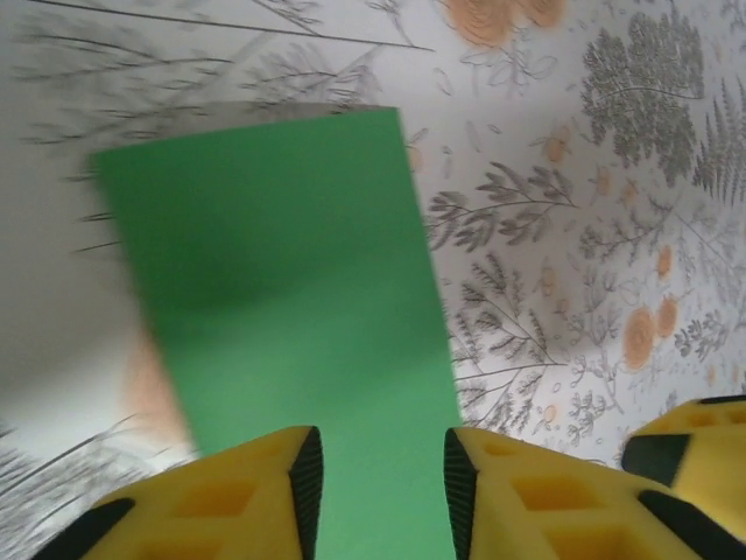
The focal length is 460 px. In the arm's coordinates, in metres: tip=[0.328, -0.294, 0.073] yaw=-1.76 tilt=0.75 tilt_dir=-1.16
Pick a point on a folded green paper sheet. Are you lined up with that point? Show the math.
Folded green paper sheet: at (291, 303)
Spot straight below the gripper: (274, 387)
Gap right in the picture ≈ 0.006 m
Gap up in the picture ≈ 0.026 m
Picture right, in the arm's axes = (cos(yaw), sin(yaw)) = (cos(-1.76), sin(-1.76)) = (-0.188, -0.982)
Picture up, in the arm's axes = (-sin(yaw), cos(yaw)) = (0.982, -0.188)
Move = gap right * picture right + gap up * picture up = 0.006 * (-0.188, -0.982) + 0.026 * (0.982, -0.188) = (0.024, -0.011) m
Target = tip + move = (0.328, -0.294) + (0.024, -0.011) = (0.352, -0.305) m
Distance to move = sqrt(0.024^2 + (-0.011)^2) = 0.026 m
Lined up (within 0.02 m)? 0.026 >= 0.02, so no
